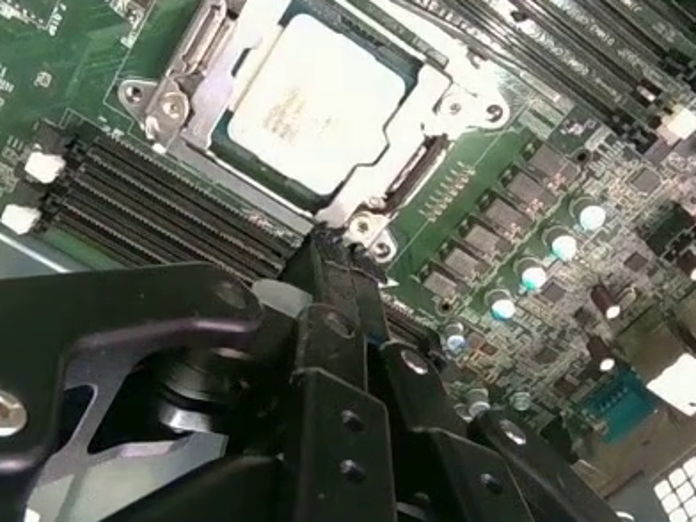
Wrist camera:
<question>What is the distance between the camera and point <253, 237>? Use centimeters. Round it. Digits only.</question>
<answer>24</answer>
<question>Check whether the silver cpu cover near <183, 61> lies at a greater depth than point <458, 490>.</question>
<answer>Yes</answer>
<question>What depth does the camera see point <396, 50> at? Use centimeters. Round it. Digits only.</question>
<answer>21</answer>
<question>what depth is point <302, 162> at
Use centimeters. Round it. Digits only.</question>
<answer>22</answer>
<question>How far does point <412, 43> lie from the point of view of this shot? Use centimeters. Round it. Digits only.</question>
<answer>21</answer>
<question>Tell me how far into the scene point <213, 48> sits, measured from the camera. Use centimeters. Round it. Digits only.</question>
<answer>20</answer>
